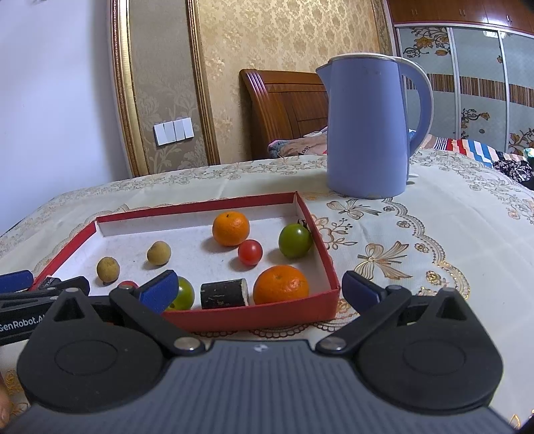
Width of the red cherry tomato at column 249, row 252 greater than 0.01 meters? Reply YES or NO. YES.
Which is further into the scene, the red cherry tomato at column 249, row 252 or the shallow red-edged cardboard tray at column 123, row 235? The shallow red-edged cardboard tray.
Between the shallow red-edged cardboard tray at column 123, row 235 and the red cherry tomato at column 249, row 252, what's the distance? 0.223 meters.
